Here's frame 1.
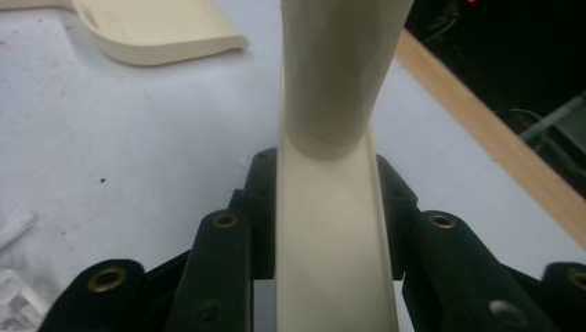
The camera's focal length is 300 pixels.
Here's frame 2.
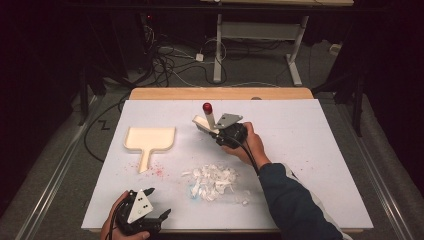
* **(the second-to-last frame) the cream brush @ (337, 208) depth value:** 8 cm
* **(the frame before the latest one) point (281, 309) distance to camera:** 7 cm
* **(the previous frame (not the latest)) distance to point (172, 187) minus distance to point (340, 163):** 7 cm
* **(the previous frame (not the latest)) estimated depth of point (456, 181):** 23 cm
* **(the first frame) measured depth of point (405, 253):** 8 cm
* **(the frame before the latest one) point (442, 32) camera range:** 161 cm
